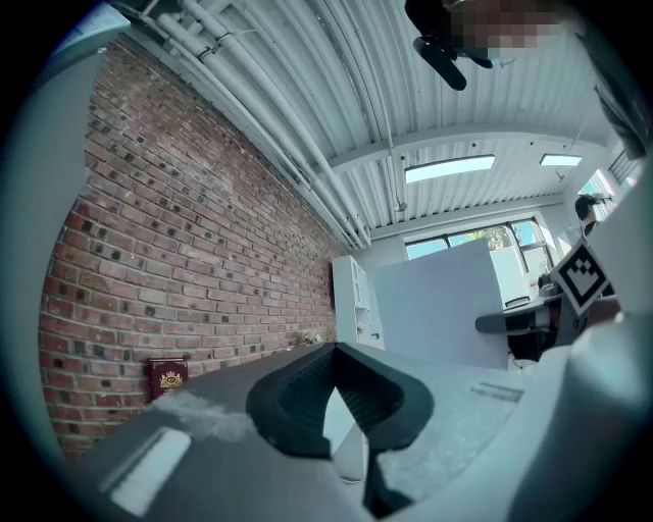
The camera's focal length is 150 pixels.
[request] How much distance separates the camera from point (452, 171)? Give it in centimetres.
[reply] Close to 131 centimetres.
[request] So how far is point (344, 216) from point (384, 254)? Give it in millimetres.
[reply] Approximately 1361 millimetres.
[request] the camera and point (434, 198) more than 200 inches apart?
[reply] no
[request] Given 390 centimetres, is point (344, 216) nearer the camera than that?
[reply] yes
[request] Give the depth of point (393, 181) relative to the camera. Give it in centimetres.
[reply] Approximately 192 centimetres.
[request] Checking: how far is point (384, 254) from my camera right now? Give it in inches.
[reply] It's 120 inches away.
